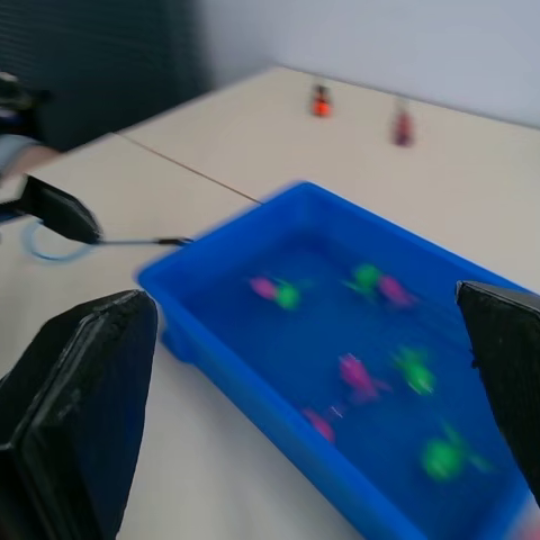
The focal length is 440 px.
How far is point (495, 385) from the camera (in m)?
0.085
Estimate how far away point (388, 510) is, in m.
0.205
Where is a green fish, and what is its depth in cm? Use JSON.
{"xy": [410, 360], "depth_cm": 32.3}
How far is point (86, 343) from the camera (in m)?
0.068
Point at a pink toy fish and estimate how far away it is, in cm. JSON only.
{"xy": [354, 374], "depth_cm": 31.4}
